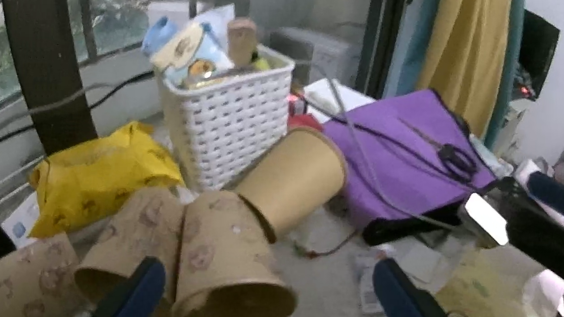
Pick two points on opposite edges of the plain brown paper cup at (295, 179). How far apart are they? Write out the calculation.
Actual size: about 5.8 cm
Edges: (269, 151), (320, 206)
Size in the image = sqrt((320 - 269)^2 + (206 - 151)^2) = 75 px
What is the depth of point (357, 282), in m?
0.192
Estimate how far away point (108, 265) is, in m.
0.124
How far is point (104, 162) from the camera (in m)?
0.190
